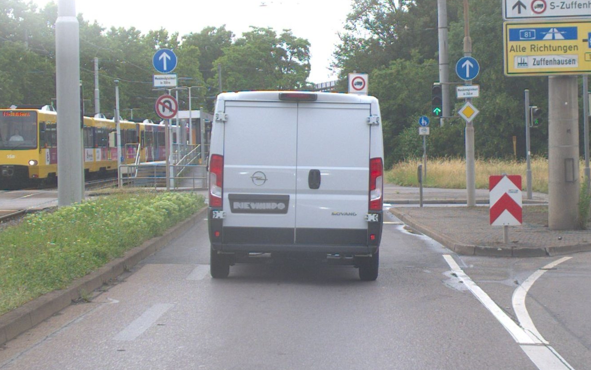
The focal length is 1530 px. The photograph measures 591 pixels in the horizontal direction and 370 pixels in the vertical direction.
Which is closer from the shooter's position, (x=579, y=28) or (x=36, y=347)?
(x=36, y=347)

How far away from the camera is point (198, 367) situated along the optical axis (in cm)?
1055

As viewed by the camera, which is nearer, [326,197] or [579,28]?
[326,197]

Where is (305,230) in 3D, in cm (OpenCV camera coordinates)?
(11, 50, 1700)

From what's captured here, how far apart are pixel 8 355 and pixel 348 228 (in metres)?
6.49

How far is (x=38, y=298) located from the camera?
44.7 ft

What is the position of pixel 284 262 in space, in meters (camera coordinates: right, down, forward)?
(-0.13, 0.89, 17.88)

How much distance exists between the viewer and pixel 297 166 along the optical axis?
55.7ft

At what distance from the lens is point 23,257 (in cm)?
1670

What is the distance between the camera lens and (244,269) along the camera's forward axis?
16965mm

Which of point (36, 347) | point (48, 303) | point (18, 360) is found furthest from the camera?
point (48, 303)

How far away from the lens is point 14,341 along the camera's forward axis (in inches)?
468

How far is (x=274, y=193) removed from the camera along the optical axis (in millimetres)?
16973

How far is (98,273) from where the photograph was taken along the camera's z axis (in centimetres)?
1665

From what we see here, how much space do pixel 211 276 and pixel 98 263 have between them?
144 cm

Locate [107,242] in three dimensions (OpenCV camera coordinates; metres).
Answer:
(-2.31, 0.70, 18.88)

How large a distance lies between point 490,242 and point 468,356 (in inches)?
466

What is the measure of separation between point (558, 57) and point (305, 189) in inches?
486

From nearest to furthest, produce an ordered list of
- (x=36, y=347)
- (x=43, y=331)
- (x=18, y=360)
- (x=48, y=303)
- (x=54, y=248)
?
1. (x=18, y=360)
2. (x=36, y=347)
3. (x=43, y=331)
4. (x=48, y=303)
5. (x=54, y=248)

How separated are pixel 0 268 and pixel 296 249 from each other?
3264 mm

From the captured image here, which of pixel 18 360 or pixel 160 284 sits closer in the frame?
pixel 18 360

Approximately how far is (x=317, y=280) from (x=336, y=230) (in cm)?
107

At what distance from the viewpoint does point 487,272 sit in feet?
63.1
